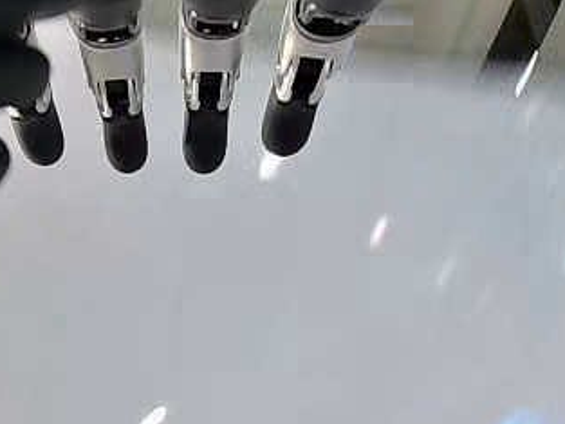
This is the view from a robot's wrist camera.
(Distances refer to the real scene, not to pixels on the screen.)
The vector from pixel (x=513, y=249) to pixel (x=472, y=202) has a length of 58 millimeters.
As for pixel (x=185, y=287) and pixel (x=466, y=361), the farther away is pixel (x=185, y=287).
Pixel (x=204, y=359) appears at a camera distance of 527 millimeters.
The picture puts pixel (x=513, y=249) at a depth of 527 millimeters.
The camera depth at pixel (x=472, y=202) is 563 millimeters.
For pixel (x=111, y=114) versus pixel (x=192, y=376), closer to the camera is pixel (x=111, y=114).
